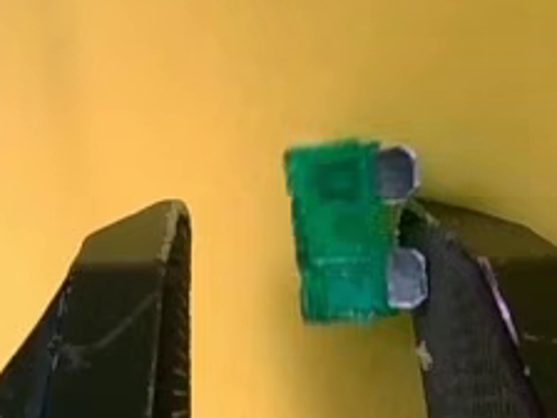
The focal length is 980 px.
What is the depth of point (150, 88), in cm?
12.6
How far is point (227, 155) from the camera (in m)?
0.114
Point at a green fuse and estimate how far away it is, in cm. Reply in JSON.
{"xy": [351, 187], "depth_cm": 9.3}
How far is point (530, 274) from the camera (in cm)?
7.6
